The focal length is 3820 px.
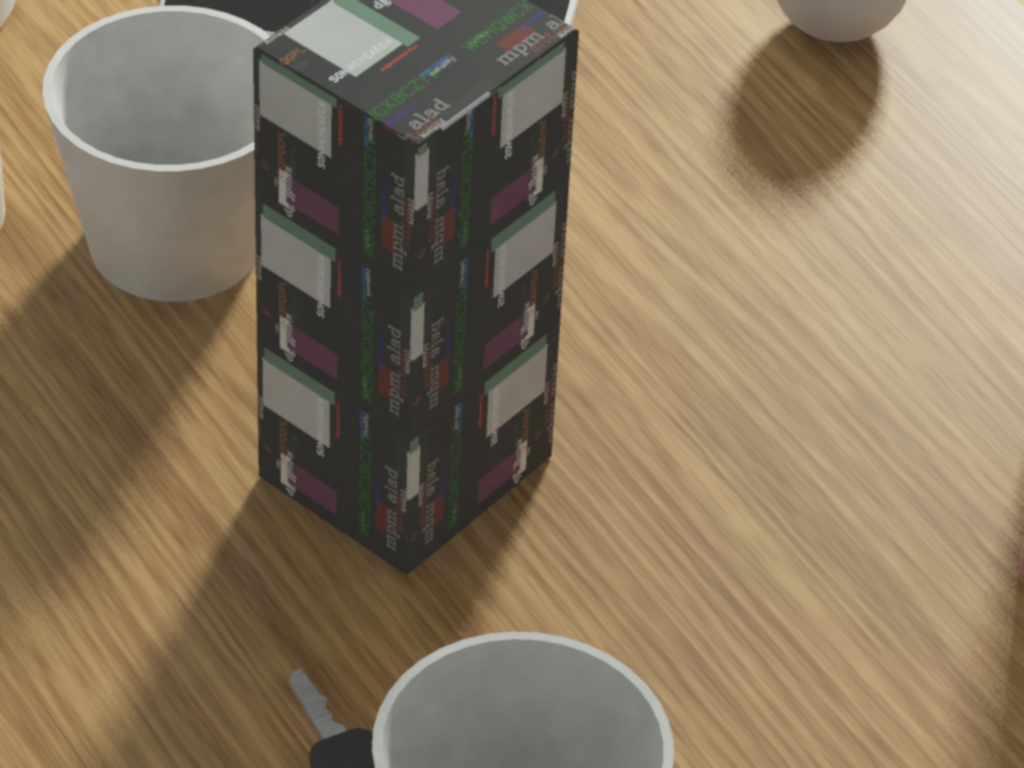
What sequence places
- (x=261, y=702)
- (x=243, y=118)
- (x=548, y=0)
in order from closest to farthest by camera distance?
(x=261, y=702) → (x=243, y=118) → (x=548, y=0)

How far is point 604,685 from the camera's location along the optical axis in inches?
46.06

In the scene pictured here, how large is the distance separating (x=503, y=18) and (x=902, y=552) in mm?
247

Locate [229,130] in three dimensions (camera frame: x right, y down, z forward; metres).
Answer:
(-0.104, -0.094, 1.409)

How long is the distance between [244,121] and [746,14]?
0.229 meters

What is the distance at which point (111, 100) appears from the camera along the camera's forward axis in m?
1.397

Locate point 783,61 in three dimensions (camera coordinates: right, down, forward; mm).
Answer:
(107, -127, 1497)

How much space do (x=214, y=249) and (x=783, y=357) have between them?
20.9 cm

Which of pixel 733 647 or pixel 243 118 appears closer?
pixel 733 647

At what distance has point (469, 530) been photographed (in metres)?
1.313

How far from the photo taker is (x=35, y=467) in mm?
1327

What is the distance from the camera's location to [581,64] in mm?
1491

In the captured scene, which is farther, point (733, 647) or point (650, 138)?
point (650, 138)

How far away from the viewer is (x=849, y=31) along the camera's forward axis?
4.862 ft

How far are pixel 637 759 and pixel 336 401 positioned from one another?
6.97 inches

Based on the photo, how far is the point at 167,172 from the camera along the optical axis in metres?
1.326

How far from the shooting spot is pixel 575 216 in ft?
4.688
